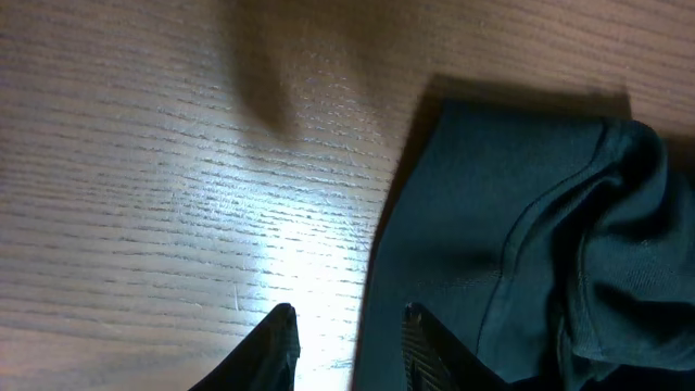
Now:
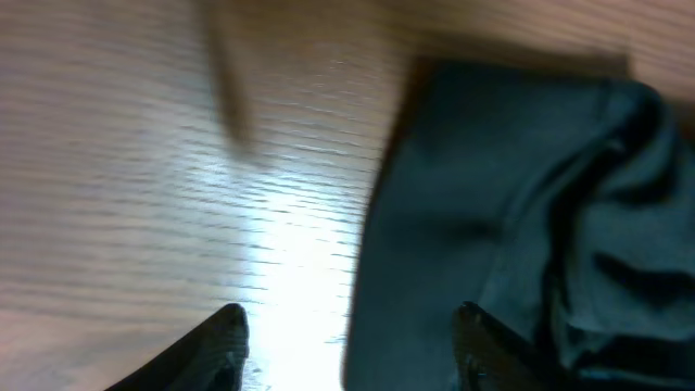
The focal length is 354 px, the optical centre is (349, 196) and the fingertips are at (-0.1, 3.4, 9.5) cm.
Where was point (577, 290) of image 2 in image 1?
[580, 319]
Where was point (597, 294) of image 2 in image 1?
[600, 324]
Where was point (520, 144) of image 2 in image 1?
[522, 178]
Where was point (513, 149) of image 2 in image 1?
[515, 183]
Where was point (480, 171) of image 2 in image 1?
[484, 203]
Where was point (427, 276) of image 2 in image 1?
[432, 303]
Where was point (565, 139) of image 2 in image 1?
[565, 174]
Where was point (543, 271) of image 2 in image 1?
[546, 299]
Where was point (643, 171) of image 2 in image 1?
[641, 205]
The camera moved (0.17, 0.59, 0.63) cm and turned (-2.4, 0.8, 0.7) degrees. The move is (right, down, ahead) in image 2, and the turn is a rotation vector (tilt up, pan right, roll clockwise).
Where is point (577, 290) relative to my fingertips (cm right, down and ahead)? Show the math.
Same point in image 1: (580, 319)
Lens distortion: small
Without the rotation = (580, 319) rotated by (2.4, -0.8, -0.7) degrees = (571, 299)
Disparity in y = 299 - 290 = 9 px, too small to triangulate
Depth by eye ≈ 14.4 cm
Right of the camera = (x - centre x) * depth / focal length = (577 - 349) * 14.4 / 354 = 9.3 cm
Down from the camera = (y - centre y) * depth / focal length = (290 - 196) * 14.4 / 354 = 3.8 cm
Offset = (right, down, depth) - fingertips = (9.3, 3.8, 14.4) - (-0.1, 3.4, 9.5) = (9.4, 0.4, 4.9) cm
If I closed now, would that point be between the fingertips? no
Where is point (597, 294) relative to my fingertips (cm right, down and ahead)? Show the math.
Same point in image 1: (600, 324)
Lens distortion: small
Without the rotation = (600, 324) rotated by (2.4, -0.8, -0.7) degrees = (591, 303)
Disparity in y = 303 - 294 = 9 px, too small to triangulate
Depth by eye ≈ 14.3 cm
Right of the camera ≈ 10.2 cm
Down from the camera ≈ 4.0 cm
Offset = (right, down, depth) - fingertips = (10.2, 4.0, 14.3) - (-0.1, 3.4, 9.5) = (10.3, 0.6, 4.8) cm
If I closed now, would that point be between the fingertips? no
